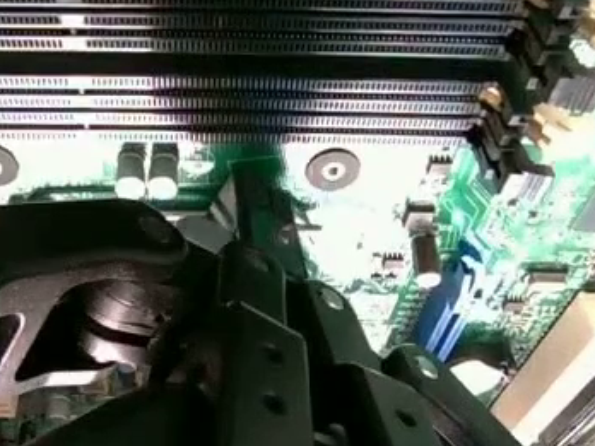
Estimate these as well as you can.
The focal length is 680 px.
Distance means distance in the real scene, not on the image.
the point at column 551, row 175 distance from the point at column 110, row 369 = 8.5 centimetres
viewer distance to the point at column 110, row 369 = 10.8 centimetres
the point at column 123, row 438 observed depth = 7.5 centimetres
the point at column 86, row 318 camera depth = 11.0 centimetres
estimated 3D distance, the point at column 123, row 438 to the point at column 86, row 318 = 4.0 centimetres
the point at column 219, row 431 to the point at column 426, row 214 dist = 10.1 centimetres
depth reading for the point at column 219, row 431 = 7.6 centimetres
